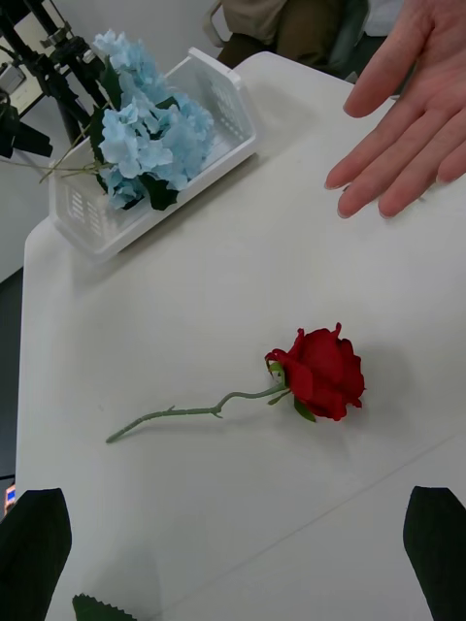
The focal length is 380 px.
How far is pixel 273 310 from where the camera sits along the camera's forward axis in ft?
1.48

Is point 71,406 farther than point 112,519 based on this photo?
Yes

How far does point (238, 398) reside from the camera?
409 mm

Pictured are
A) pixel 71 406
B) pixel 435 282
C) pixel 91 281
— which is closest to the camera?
pixel 435 282

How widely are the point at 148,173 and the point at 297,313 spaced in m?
0.33

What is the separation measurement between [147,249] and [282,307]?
305 millimetres

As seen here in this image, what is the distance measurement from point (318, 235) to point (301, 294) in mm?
89

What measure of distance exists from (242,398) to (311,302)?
131 mm

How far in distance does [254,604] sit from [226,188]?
1.810ft

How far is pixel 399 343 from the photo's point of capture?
35.6 cm

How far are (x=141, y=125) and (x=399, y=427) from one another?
526 millimetres

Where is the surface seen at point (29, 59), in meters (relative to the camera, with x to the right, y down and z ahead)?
(-0.458, -0.583, 0.871)

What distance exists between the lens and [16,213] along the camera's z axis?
229.2cm

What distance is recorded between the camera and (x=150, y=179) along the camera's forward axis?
582 millimetres

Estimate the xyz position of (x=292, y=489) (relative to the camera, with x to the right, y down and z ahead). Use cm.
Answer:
(5.7, 15.6, 33.2)

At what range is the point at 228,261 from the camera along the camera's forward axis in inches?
21.02

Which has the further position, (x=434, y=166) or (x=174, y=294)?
(x=174, y=294)

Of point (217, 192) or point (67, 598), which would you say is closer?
point (67, 598)

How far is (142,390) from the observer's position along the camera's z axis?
0.48 meters

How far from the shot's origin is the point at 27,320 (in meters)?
0.72

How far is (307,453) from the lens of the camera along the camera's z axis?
0.34m

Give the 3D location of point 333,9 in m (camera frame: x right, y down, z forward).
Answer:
(0.295, -0.848, 1.056)

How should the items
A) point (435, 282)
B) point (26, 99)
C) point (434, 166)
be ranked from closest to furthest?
point (434, 166)
point (435, 282)
point (26, 99)
